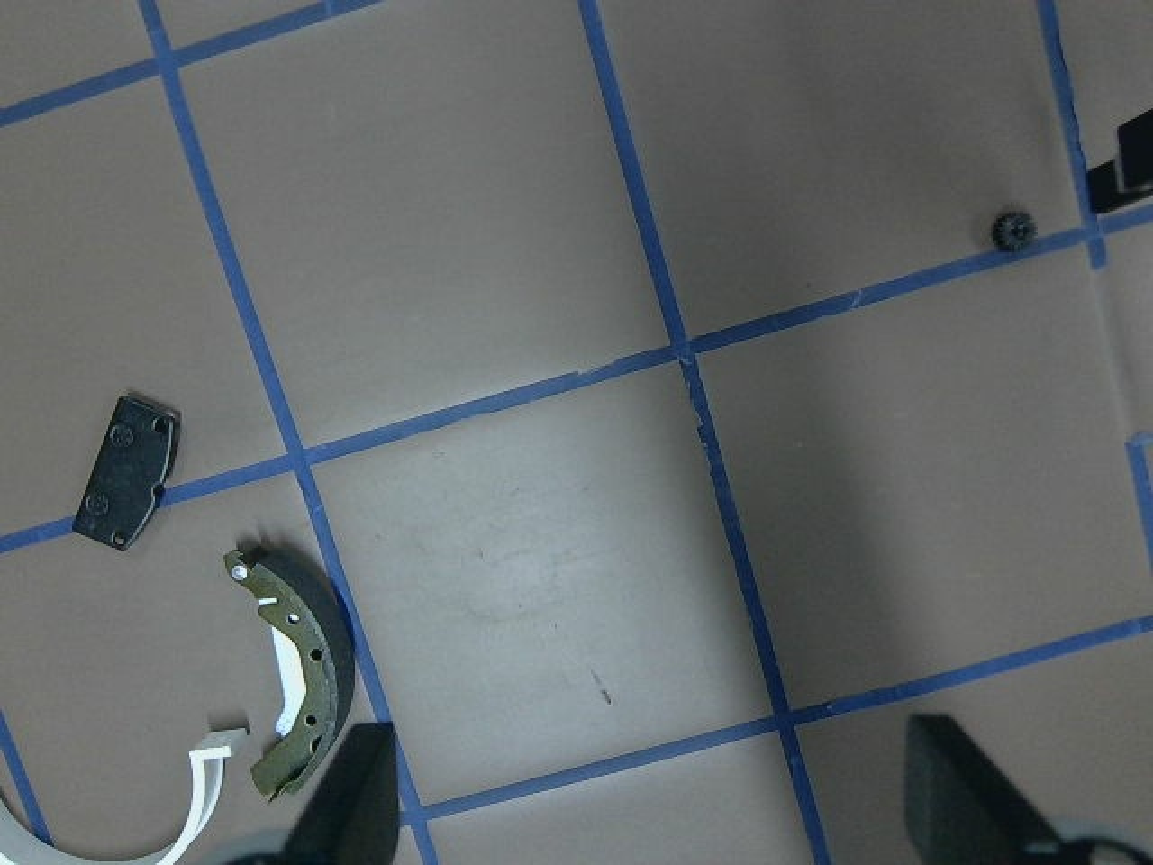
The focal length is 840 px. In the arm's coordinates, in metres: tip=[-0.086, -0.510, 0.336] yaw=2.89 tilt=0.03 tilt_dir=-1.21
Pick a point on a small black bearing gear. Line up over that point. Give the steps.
Small black bearing gear: pixel (1015, 229)
Where the gripper would land: (617, 482)
Offset right in the image ≈ 0.228 m
Offset up in the image ≈ 0.142 m
Image right, in the arm's axes = (cos(yaw), sin(yaw)) = (cos(2.89), sin(2.89)) = (-0.969, 0.249)
Image up, in the arm's axes = (-sin(yaw), cos(yaw)) = (-0.249, -0.969)
Move = offset right × image right + offset up × image up = 0.228 × (-0.969, 0.249) + 0.142 × (-0.249, -0.969) = (-0.256, -0.081) m
New position = tip + move = (-0.086, -0.510) + (-0.256, -0.081) = (-0.342, -0.591) m
Length of the move = √((-0.256)² + (-0.081)²) = 0.269 m
Lined up already (within 0.02 m)? 0.269 ≥ 0.02, so no
